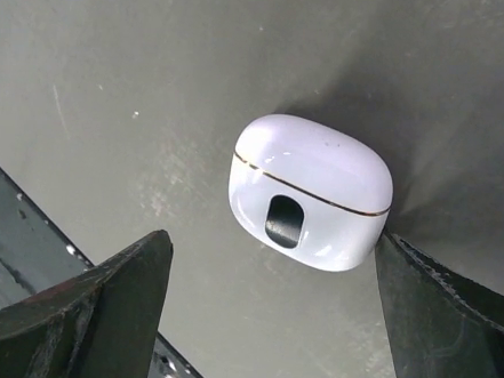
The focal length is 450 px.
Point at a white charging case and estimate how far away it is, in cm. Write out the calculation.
Pixel: (311, 191)
Endpoints: (233, 157), (383, 225)
Apparent span = sqrt((383 - 233)^2 + (225 - 157)^2) = 165 px
True span: about 5.0 cm
Distance from the camera = focal length * true span / apparent span = 450 * 5.0 / 165 = 13.6 cm
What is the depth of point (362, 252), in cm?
13.7
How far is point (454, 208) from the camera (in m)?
0.14
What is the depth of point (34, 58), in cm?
20.7
